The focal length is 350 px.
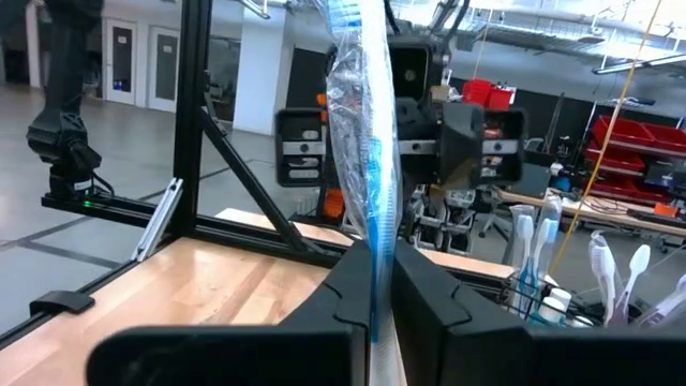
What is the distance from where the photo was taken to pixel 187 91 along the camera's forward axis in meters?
0.570

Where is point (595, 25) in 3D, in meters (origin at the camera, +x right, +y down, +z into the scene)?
(3.024, -2.037, 4.100)

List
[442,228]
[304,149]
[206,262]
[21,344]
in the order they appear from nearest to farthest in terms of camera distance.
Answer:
[304,149]
[21,344]
[206,262]
[442,228]

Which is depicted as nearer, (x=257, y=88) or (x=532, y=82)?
(x=532, y=82)

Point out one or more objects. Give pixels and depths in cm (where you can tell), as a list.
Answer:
- handle [374, 268]
- blue-and-white toothbrush [376, 161]: 10.0 cm

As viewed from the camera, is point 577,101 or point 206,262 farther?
point 577,101

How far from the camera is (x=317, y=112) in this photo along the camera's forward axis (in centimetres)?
24.7

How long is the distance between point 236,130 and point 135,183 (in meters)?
2.304

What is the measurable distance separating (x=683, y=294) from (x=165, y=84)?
5.793 m

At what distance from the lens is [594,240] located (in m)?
0.357

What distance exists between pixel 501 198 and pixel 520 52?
3.301 metres

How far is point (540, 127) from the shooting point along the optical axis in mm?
4423

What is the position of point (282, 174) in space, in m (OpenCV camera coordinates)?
(-0.046, -0.015, 0.255)

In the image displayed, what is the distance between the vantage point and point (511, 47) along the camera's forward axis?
14.642 feet

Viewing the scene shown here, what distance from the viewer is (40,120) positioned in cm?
60.9

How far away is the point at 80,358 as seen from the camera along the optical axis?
1.117ft

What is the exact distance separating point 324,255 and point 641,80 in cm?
573.8

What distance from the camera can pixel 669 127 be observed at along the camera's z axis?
4.455 m
